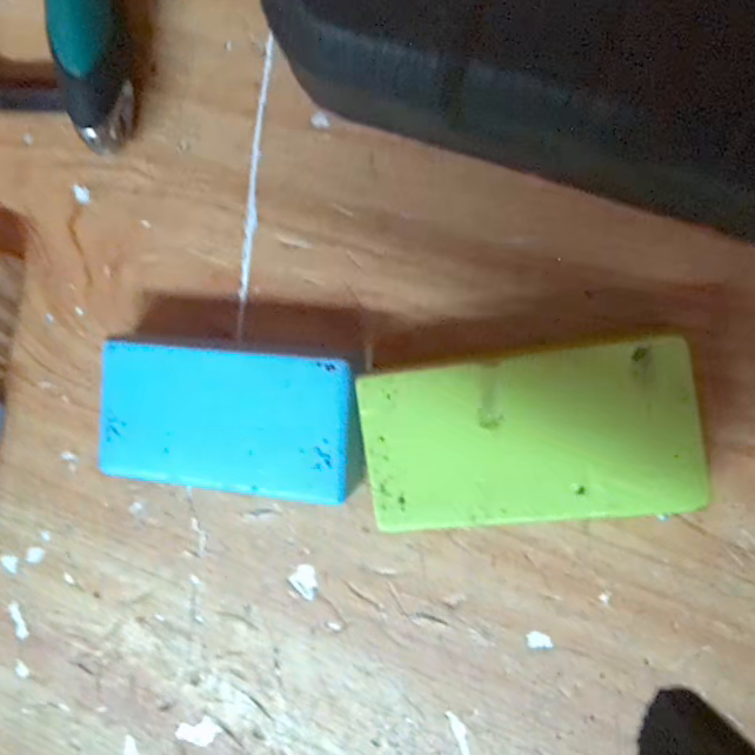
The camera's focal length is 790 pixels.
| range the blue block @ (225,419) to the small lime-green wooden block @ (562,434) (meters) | 0.069 |
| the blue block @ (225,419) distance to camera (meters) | 0.170 |
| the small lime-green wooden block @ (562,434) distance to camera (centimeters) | 14.7 |
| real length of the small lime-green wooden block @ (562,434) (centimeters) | 6.1 |
